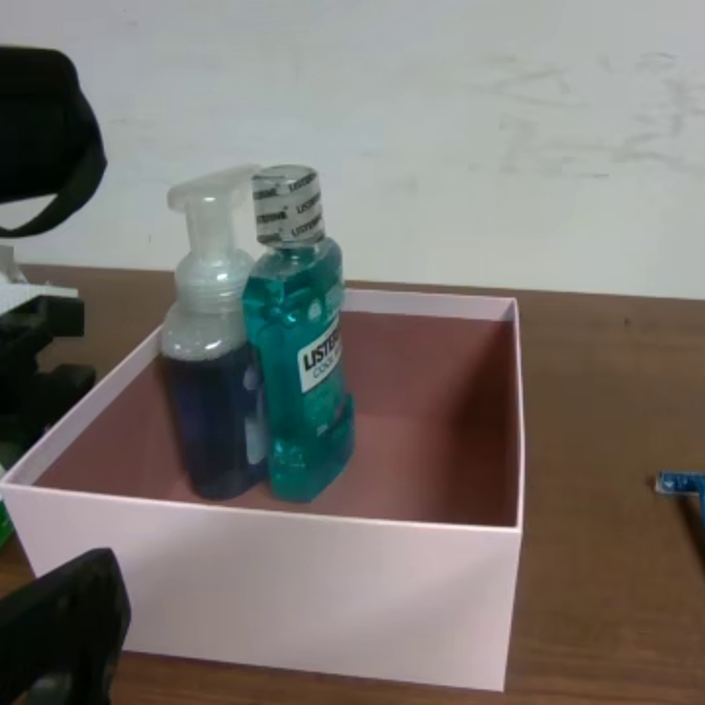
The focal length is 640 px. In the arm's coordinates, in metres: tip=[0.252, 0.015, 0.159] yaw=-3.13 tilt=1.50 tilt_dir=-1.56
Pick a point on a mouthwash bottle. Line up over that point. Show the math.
Mouthwash bottle: at (294, 290)
Going straight down, the gripper lands: below the picture
Gap right in the picture ≈ -0.067 m
Gap up in the picture ≈ 0.211 m
Picture right, in the arm's axes = (cos(yaw), sin(yaw)) = (cos(-3.13), sin(-3.13)) = (-1.000, -0.012)
Picture up, in the arm's axes = (-sin(yaw), cos(yaw)) = (0.012, -1.000)
Move = gap right × picture right + gap up × picture up = -0.067 × (-1.000, -0.012) + 0.211 × (0.012, -1.000) = (0.070, -0.210) m
New position = tip + move = (0.252, 0.015) + (0.070, -0.210) = (0.322, -0.195) m
Distance to move = √(0.070² + (-0.210)²) = 0.221 m
Lined up before the move (within 0.02 m)? 0.221 ≥ 0.02, so no
